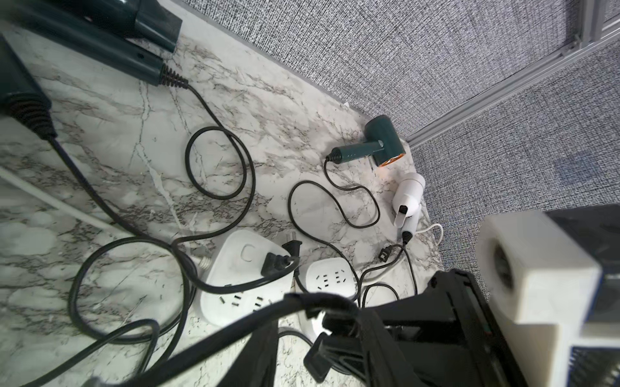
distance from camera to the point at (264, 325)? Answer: 8.0 cm.
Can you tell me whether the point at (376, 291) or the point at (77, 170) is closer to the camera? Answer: The point at (77, 170).
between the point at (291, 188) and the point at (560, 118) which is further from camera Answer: The point at (560, 118).
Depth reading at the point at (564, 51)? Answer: 55.0 cm.
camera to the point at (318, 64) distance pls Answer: 50.0 cm.
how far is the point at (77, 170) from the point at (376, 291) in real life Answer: 44.2 cm.
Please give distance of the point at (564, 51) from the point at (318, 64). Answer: 63.0 cm.
